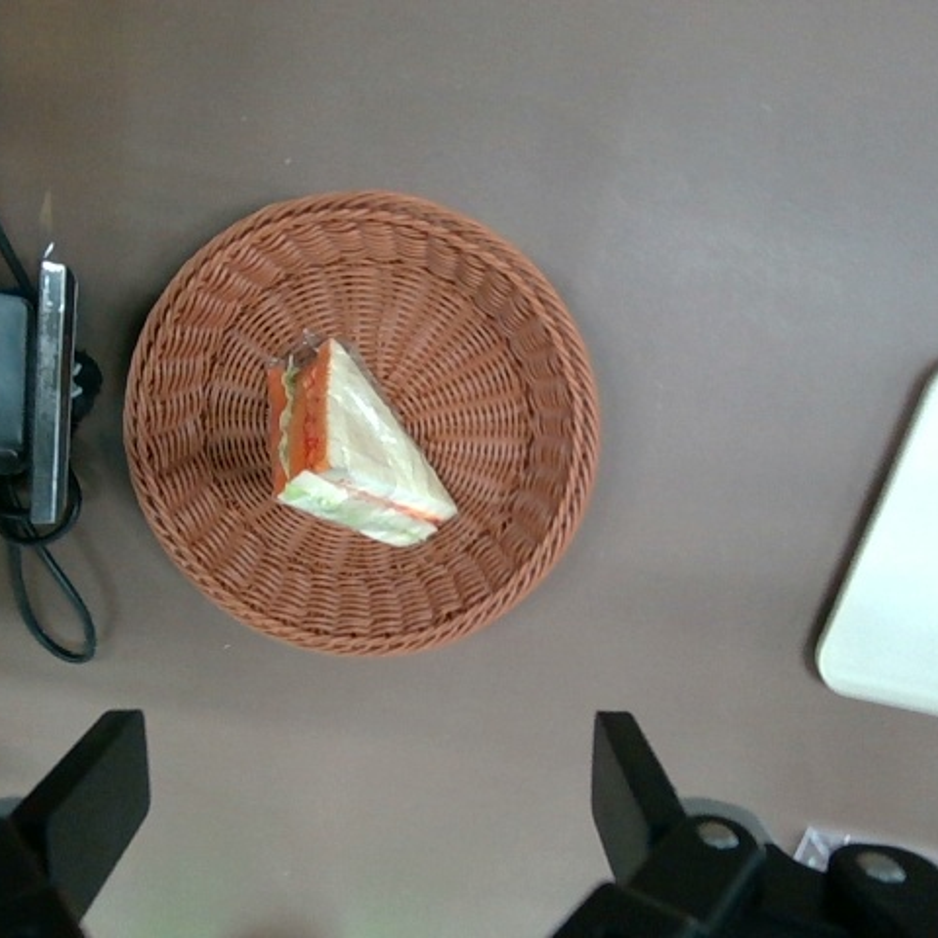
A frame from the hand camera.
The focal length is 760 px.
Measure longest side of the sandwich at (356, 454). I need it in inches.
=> 5.5
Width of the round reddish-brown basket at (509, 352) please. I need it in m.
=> 0.290
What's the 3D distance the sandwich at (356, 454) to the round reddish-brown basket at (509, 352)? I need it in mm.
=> 141
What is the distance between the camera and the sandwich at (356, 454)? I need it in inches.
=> 16.3
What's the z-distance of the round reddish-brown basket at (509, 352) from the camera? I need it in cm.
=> 49.6
